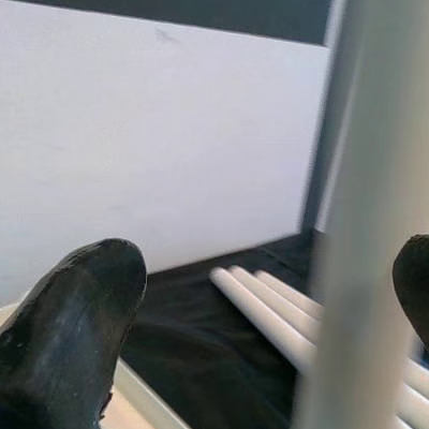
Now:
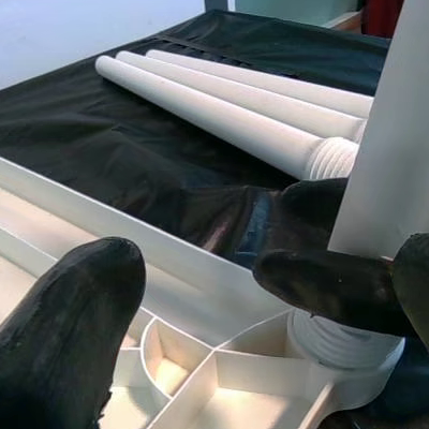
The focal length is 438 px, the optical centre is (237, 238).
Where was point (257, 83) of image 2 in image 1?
hidden
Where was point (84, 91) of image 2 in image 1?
[198, 299]
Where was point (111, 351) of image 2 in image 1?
on the gripper
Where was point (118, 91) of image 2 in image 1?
[228, 307]
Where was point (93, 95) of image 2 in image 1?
[206, 307]
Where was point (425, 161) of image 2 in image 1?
out of view
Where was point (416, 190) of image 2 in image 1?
out of view
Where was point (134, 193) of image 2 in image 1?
out of view
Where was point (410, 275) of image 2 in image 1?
on the gripper
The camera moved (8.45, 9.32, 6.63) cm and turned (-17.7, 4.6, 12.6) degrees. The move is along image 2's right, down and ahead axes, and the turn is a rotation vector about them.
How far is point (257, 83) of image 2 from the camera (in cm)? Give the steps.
Same point in image 1: hidden, so can't triangulate
Depth ~ 46.4 cm
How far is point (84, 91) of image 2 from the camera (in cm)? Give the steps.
Same point in image 1: (198, 299)
Lens distortion: small
Without the rotation = (198, 299) rotated by (17.7, -4.6, -12.6) degrees = (162, 175)
Disparity in y = 175 - 91 = 84 px
Pixels from centre = 175 - 238 = -63 px
Depth = (focal length * move down - pixels from centre * move ahead) / disparity = (438 * 9.32 - (-63) * 6.63) / 84 = (4082.16 - (-417.69)) / 84 = 4499.85 / 84 = 53.6 cm
